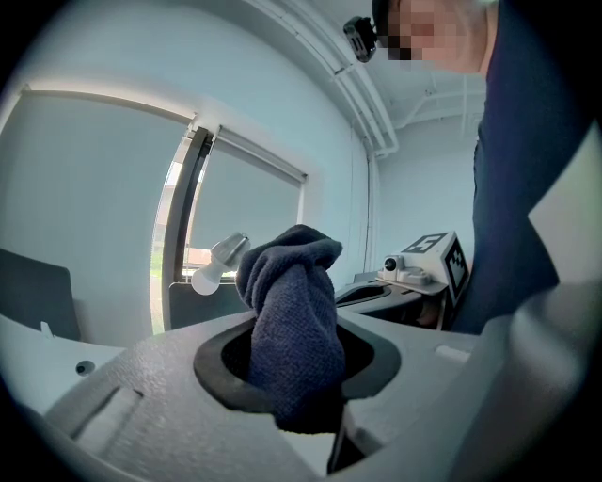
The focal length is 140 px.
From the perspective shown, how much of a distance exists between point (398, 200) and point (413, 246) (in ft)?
6.92

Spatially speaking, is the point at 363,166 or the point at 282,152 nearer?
the point at 282,152

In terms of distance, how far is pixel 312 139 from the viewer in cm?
93.5

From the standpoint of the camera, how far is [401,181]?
1.74 metres

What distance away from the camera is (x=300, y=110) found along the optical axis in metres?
0.83

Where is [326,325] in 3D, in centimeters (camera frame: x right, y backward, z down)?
(1.5, -7.1, 4.7)

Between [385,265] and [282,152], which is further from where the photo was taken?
[282,152]

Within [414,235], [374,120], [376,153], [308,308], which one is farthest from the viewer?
[376,153]

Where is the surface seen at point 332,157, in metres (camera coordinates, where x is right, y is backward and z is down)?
(0.285, -1.134, -0.728)

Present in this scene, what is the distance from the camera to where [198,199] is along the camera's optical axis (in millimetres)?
601

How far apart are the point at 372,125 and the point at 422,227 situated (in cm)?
148.0

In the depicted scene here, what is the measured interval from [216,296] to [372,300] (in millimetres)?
508

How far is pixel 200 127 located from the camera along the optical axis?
579mm

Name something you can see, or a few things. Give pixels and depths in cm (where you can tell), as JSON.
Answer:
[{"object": "cloth", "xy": [293, 321]}, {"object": "lamp", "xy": [218, 265], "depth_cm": 20.6}]

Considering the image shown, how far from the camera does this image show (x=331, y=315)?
7.9 centimetres

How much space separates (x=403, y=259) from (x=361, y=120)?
2045 mm

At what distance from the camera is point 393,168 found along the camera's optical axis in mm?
1819

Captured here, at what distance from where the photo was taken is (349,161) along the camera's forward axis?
137.9 cm
